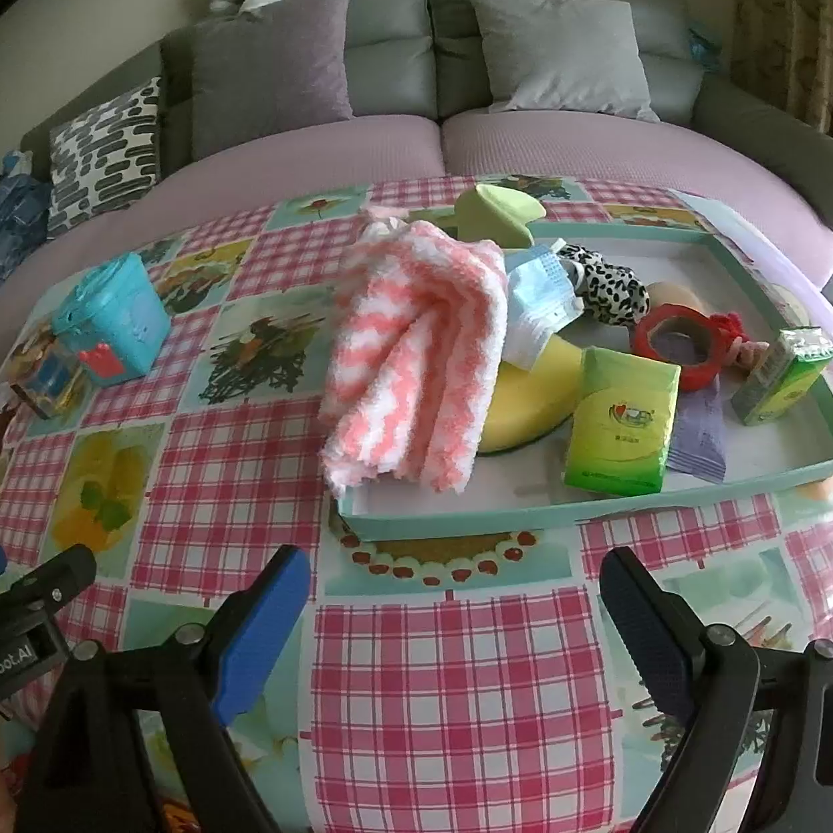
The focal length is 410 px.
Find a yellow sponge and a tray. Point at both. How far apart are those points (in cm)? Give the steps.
Yellow sponge: at (531, 402), depth ≈ 19.1 cm
Tray: at (516, 490), depth ≈ 19.7 cm
Offset across the image ≈ 4.2 cm
Depth offset = 19.7 - 19.1 = 0.6 cm
Total distance = √(offset across the image² + depth offset²) = √(4.2² + 0.6²) = 4.2 cm
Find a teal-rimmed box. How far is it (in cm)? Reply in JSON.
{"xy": [445, 523], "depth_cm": 16.9}
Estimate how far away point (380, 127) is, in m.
0.641
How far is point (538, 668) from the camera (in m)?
0.147
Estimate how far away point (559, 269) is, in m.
0.211
